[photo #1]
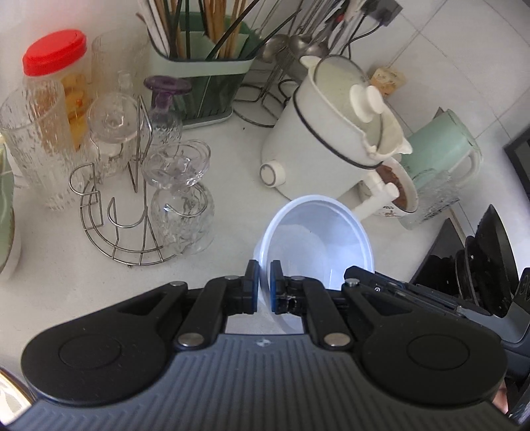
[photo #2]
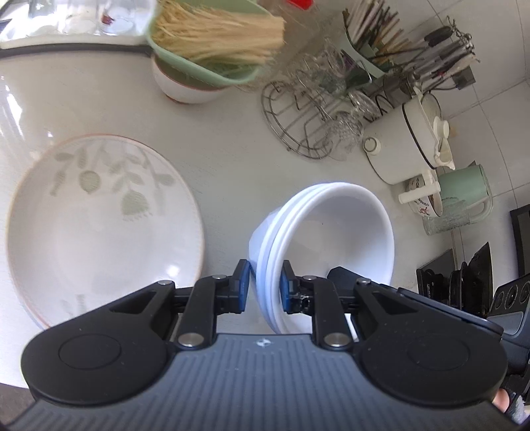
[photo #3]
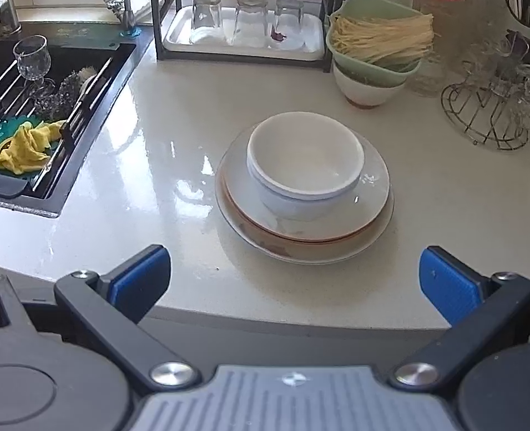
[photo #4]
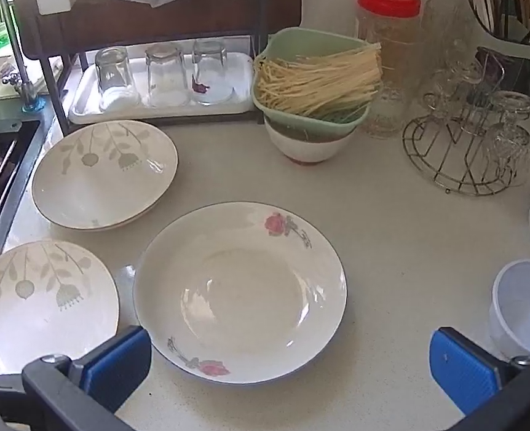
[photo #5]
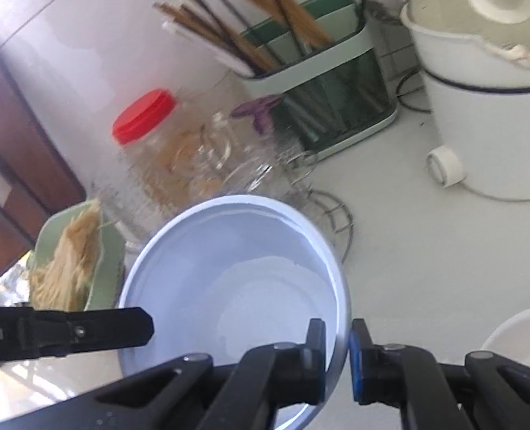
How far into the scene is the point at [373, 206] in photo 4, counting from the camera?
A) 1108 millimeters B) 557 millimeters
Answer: B
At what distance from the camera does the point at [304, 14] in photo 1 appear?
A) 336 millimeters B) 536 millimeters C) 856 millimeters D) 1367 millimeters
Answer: A
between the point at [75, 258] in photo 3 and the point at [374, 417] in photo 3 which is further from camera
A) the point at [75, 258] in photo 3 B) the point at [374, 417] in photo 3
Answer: A
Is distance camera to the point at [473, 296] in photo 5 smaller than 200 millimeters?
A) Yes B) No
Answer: B
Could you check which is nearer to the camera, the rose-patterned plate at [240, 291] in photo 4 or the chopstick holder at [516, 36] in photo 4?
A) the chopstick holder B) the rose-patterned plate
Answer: B
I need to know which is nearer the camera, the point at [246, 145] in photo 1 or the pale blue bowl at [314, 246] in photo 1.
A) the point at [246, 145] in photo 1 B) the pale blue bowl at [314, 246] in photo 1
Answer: B
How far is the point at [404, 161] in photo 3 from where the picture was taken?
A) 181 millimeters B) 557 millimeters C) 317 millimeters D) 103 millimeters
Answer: B
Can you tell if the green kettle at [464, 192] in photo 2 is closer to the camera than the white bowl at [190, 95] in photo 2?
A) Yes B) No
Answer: B
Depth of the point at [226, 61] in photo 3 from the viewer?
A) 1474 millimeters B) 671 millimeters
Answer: B
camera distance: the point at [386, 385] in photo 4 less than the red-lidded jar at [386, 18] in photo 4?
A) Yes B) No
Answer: A
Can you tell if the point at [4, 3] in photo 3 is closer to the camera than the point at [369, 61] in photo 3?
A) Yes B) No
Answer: B
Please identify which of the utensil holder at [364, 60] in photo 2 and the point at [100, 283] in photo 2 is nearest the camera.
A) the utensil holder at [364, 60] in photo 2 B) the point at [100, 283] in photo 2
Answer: B
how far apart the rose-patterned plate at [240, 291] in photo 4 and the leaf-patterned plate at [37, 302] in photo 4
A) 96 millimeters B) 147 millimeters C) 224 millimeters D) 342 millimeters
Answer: C
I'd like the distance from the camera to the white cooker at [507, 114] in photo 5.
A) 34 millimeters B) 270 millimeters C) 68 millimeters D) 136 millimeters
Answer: B
